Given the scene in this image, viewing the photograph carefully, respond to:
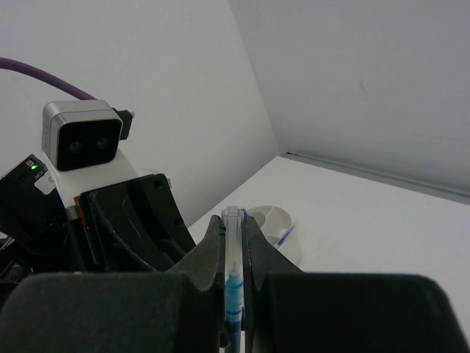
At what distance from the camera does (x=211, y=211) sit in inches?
32.88

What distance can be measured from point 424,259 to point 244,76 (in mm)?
675

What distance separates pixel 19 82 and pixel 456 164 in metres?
0.92

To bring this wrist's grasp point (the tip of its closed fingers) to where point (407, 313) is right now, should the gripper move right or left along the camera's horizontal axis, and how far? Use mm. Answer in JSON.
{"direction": "right", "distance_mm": 21}

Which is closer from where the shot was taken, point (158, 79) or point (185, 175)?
point (158, 79)

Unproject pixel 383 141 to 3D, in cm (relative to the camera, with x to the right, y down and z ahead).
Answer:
(35.1, -8.8, 69.9)

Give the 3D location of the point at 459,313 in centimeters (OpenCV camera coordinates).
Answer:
(31.6, 19.3, 40.9)

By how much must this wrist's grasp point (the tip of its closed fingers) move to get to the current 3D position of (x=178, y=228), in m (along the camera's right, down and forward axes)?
(-0.039, 0.011, 0.051)

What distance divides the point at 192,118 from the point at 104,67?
25.6 centimetres

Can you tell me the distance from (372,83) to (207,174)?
514 millimetres

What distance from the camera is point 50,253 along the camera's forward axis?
0.793 ft

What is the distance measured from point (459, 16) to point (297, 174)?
1.574ft

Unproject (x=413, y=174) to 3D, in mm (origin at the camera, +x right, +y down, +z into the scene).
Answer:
(418, -11, 684)

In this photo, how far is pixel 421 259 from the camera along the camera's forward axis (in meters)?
0.49

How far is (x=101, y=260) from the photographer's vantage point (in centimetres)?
18.3

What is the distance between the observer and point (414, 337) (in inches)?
1.18

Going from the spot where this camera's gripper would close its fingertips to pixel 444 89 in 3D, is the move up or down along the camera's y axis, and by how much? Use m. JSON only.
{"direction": "up", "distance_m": 0.189}

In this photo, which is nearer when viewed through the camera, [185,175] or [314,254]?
[314,254]

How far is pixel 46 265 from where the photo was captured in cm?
24.8

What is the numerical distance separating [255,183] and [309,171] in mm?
163

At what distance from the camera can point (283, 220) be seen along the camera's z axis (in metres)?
0.58

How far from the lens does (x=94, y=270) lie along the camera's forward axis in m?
0.19

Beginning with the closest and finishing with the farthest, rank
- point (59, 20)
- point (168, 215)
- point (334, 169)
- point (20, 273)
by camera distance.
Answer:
point (168, 215) < point (20, 273) < point (59, 20) < point (334, 169)

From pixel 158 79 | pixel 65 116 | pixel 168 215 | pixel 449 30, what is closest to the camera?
pixel 65 116

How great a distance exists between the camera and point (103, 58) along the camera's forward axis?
0.66 metres

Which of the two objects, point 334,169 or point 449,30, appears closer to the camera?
point 449,30

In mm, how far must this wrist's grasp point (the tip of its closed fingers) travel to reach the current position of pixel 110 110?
116
